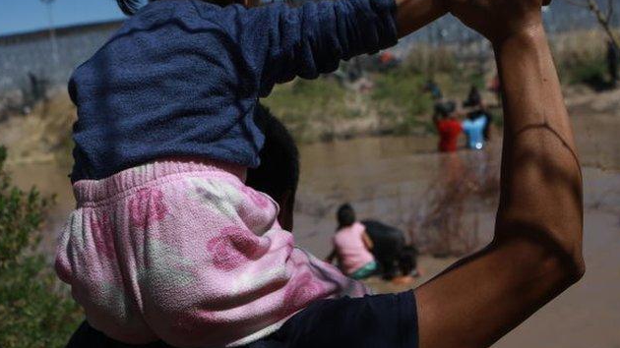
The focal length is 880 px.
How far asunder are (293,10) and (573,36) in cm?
2873

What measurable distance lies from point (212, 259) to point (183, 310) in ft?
0.23

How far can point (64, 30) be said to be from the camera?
33548mm

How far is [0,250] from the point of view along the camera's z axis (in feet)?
9.88

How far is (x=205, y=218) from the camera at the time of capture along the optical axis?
108 centimetres

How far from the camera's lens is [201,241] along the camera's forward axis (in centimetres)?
106

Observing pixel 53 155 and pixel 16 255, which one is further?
pixel 53 155

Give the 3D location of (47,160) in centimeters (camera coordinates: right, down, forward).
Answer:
(-800, -40, 2662)

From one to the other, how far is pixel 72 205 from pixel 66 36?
2179 cm

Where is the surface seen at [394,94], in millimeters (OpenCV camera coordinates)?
(2065, -1952, 21798)

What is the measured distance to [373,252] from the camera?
8.02 metres

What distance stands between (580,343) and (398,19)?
4.58m

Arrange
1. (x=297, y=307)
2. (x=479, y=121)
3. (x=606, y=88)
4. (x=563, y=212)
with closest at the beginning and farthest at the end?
(x=563, y=212) → (x=297, y=307) → (x=479, y=121) → (x=606, y=88)

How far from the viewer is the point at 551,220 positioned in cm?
98

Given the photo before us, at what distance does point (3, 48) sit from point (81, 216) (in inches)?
1409

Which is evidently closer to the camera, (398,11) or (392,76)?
(398,11)

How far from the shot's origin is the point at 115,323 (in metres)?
1.12

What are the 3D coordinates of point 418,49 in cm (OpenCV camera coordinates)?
(350, -402, 2859)

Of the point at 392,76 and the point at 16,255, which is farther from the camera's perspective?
the point at 392,76

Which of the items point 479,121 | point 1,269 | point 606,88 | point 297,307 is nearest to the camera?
point 297,307

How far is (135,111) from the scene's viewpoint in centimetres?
115

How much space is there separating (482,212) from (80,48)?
27747 mm

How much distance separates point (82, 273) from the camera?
3.71 ft
